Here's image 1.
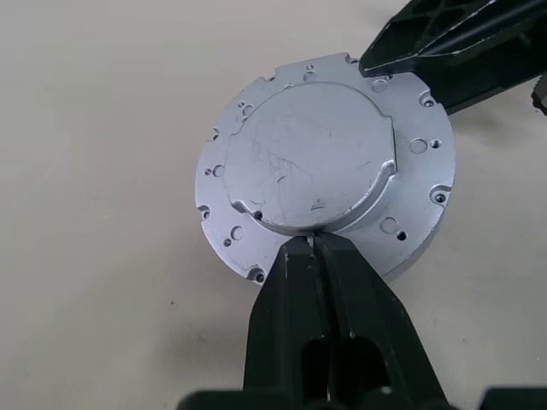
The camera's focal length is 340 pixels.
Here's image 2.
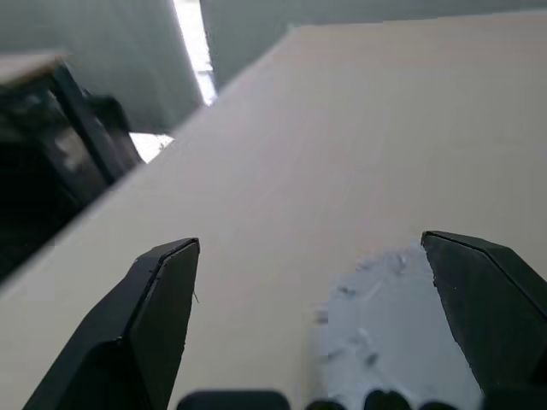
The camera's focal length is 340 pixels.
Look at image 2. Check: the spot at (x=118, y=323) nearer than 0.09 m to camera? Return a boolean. True
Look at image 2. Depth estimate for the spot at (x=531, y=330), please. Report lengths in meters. Its depth is about 0.062 m.
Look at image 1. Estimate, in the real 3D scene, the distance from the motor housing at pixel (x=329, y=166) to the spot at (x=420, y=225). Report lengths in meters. Looks like 0.032 m.
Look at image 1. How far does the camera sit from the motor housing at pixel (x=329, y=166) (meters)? Somewhere near 0.105 m.
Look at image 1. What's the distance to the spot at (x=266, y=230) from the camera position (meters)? Close to 0.109 m.
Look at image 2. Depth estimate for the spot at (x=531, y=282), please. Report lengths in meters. It's roughly 0.067 m from the lens.
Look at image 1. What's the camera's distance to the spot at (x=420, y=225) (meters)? It's 0.097 m away.
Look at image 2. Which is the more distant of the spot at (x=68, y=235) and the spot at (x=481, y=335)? The spot at (x=68, y=235).
